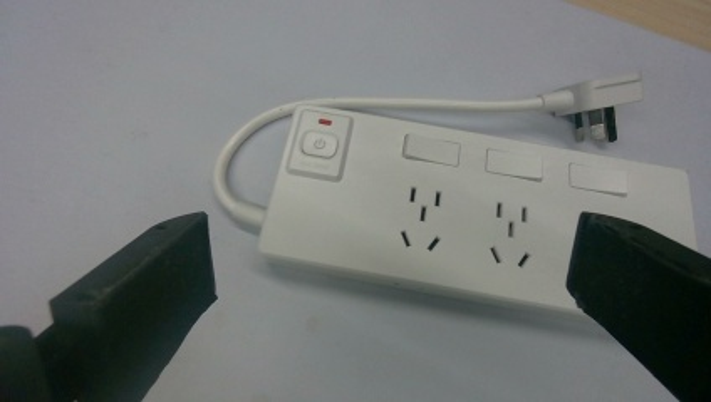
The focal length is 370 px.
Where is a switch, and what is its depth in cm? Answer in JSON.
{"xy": [425, 149], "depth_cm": 19.2}
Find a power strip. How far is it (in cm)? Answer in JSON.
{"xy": [433, 210], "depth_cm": 18.2}
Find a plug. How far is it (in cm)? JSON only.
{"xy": [599, 94], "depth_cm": 19.6}
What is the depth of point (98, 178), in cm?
21.1
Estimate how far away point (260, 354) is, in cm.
18.1
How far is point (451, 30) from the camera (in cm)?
25.2
